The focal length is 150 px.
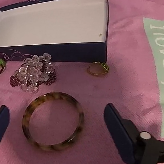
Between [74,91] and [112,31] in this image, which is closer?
[74,91]

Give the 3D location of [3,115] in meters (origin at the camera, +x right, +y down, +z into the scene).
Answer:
(-0.055, 0.025, 0.092)

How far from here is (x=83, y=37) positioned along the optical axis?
21.5cm

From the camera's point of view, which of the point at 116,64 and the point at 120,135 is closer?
the point at 120,135

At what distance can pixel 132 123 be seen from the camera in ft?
0.292

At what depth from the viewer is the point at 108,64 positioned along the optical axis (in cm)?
17.6

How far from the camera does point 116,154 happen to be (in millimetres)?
112

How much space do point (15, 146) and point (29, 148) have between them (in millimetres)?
16

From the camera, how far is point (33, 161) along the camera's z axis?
0.375 ft

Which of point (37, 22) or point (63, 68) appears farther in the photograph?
point (37, 22)

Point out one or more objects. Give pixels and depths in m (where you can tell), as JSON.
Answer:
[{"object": "pink cloth", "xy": [125, 75], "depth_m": 0.162}, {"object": "empty navy box lid", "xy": [35, 52], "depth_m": 0.181}, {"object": "tortoiseshell bangle", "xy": [52, 121]}, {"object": "green stone", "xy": [98, 68], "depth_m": 0.172}]

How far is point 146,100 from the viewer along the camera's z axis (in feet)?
0.452

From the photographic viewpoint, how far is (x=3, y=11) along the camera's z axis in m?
0.327

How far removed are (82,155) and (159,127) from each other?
7.4 cm

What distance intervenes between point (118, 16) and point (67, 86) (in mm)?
171

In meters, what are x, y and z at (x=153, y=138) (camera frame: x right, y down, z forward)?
(0.044, 0.033, 0.074)

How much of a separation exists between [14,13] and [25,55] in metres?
0.222

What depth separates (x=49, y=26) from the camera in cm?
25.1
